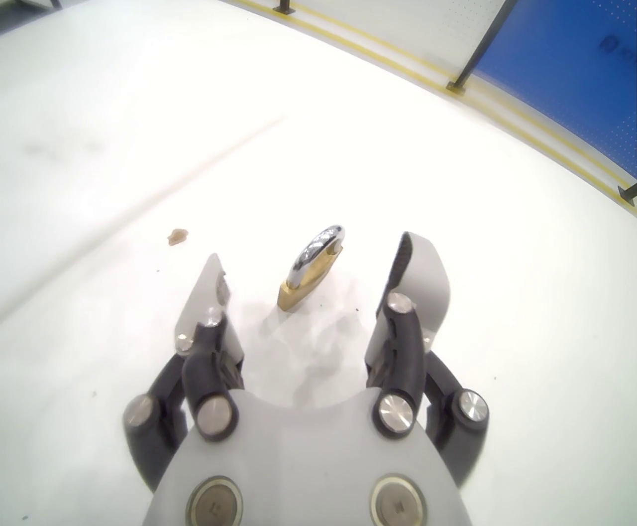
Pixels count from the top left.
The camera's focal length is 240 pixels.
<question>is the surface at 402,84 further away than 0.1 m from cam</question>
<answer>yes</answer>
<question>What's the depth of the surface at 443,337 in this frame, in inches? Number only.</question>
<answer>6.6</answer>
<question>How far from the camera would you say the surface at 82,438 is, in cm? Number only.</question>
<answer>11.2</answer>
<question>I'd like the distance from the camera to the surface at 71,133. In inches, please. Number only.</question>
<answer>7.6</answer>
